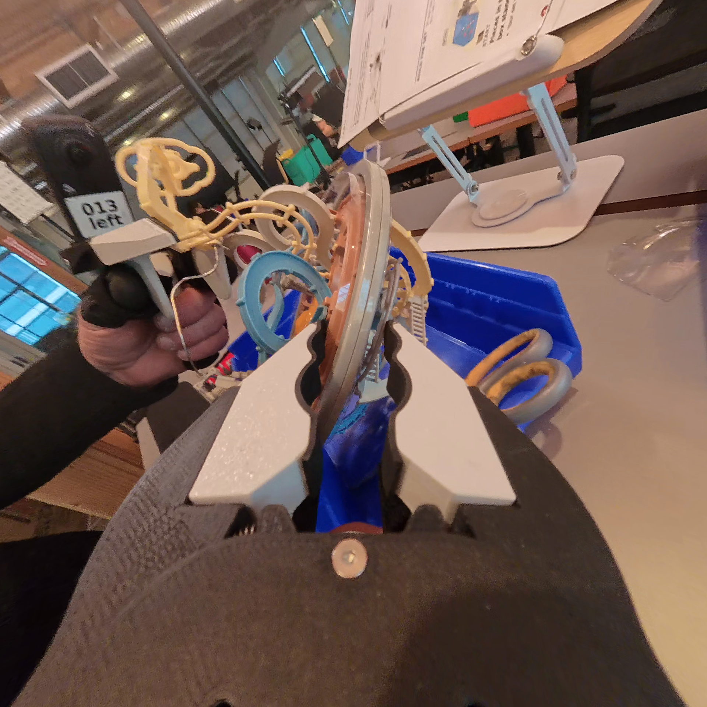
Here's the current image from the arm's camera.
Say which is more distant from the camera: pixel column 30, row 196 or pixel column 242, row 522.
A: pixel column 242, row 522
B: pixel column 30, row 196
B

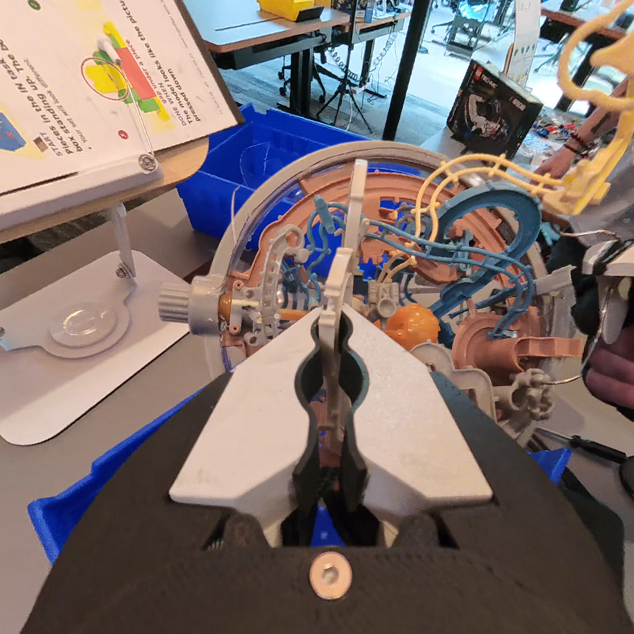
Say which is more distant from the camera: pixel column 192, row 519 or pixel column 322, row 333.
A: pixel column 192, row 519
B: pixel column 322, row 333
B

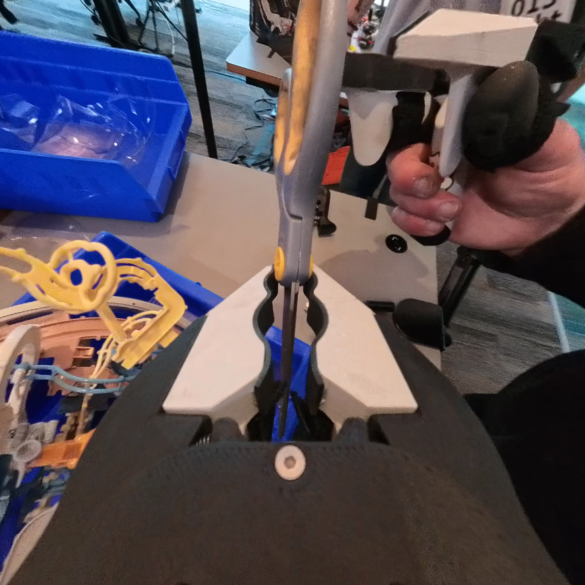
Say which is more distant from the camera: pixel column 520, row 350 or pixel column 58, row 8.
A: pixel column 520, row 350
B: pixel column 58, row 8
B

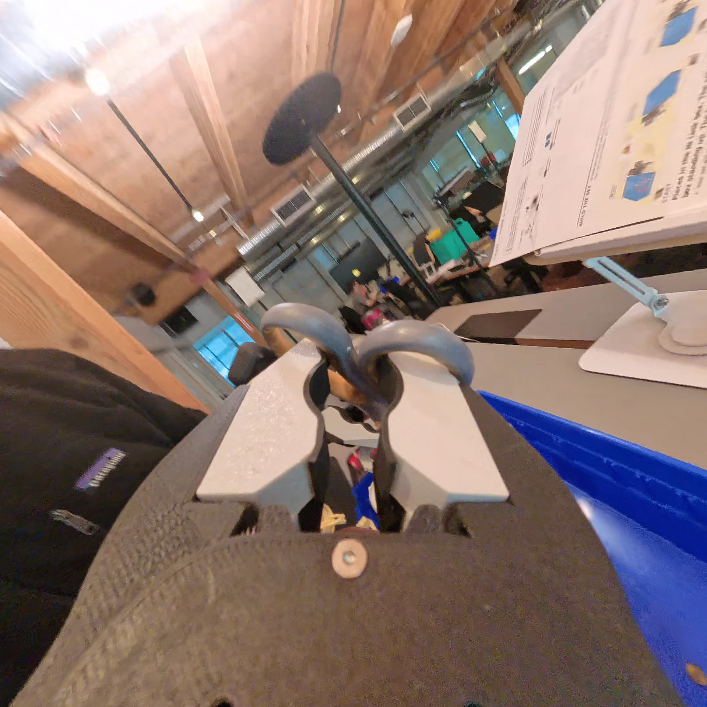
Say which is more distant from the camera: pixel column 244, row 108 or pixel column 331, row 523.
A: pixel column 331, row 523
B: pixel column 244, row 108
B

